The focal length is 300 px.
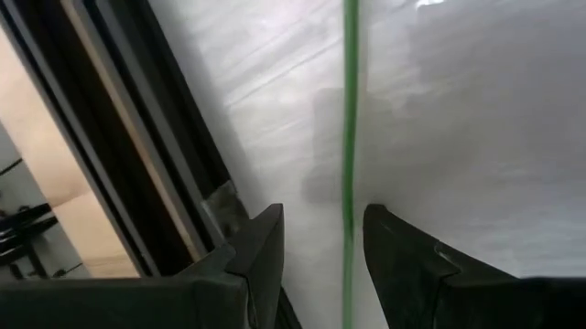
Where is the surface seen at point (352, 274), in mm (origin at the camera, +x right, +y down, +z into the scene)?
(23, 45, 123)

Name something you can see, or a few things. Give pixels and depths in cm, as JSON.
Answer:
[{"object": "thin green stem", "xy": [349, 145], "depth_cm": 10.3}]

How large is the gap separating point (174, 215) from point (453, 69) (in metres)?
0.12

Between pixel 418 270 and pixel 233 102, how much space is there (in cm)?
9.0

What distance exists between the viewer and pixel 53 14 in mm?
128

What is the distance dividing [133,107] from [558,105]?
0.471 feet

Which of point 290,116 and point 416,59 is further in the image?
point 290,116

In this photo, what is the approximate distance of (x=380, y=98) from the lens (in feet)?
0.30

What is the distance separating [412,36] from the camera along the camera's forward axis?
0.273 feet

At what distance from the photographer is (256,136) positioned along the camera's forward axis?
0.12m

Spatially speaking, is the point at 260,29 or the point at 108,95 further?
the point at 108,95

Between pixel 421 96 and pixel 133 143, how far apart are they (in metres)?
0.12

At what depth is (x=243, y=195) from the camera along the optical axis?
135 mm

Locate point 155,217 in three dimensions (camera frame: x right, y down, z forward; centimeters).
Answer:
(-6.9, 2.5, 14.3)

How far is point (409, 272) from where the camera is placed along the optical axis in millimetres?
70

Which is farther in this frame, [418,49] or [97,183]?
[97,183]

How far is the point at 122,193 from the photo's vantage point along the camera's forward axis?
0.453 feet

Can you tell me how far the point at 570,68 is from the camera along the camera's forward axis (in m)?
0.07
